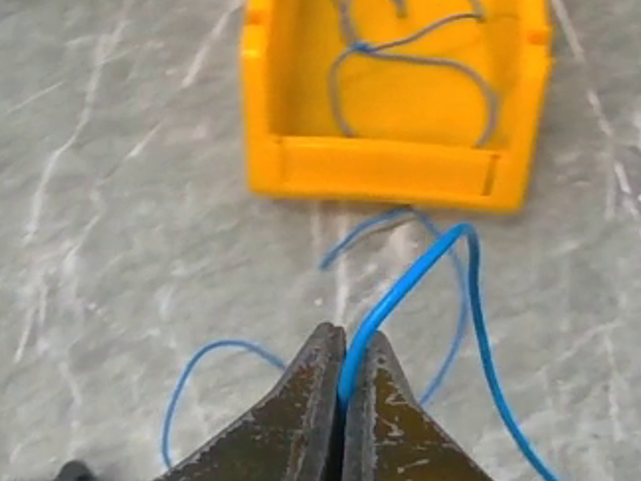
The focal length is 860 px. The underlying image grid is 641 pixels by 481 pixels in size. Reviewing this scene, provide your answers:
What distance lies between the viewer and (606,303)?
0.385 metres

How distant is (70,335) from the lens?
1.278ft

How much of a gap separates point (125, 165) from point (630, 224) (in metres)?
0.241

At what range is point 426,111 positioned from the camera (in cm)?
41.2

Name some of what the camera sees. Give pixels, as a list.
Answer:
- blue cable [525, 448]
- orange bin [402, 141]

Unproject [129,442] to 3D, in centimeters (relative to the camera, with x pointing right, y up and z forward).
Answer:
(-8.1, -8.7, 37.5)

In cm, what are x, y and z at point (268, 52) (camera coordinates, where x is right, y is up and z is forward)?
(-2.0, 7.6, 34.8)

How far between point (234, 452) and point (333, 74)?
1.095ft

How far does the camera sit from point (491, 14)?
0.416 m

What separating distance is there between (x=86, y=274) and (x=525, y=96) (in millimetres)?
210

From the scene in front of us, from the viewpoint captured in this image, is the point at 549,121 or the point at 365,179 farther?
the point at 549,121

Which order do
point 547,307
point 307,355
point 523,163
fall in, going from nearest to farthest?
point 307,355, point 523,163, point 547,307

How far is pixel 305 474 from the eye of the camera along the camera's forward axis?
8.5cm

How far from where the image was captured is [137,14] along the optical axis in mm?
436

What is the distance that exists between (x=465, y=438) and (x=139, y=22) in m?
0.256

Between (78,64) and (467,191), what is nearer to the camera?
(467,191)

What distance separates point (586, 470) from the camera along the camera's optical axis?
0.364 meters

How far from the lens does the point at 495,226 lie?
1.304 ft
